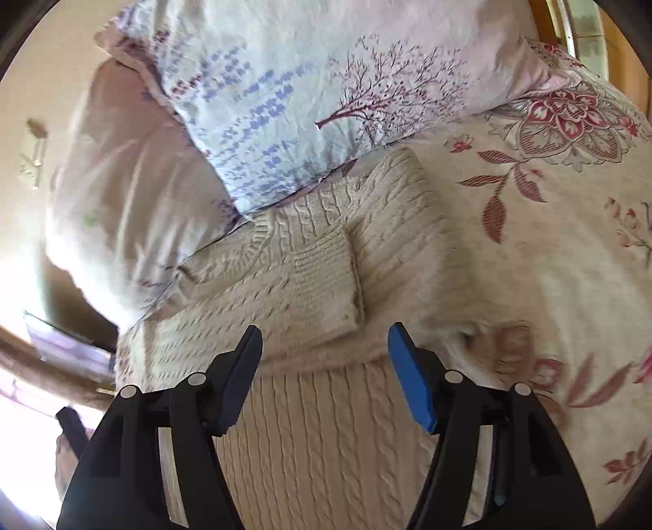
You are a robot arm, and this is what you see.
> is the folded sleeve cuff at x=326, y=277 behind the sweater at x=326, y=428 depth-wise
Yes.
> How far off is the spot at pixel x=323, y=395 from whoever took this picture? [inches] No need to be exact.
6 in.
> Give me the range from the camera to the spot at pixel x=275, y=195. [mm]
262 mm.
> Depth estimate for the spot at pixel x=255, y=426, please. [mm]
172 mm.
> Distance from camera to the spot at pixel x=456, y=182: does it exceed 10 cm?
Yes.
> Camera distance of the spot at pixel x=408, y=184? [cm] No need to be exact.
16 cm.
